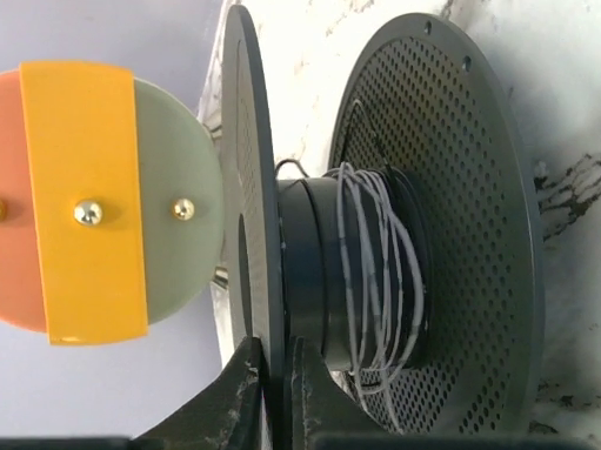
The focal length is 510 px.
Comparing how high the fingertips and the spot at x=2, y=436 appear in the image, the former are higher.
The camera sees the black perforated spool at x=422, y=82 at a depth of 18.2 cm.
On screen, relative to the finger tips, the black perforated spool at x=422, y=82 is higher.
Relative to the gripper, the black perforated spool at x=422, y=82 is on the right.
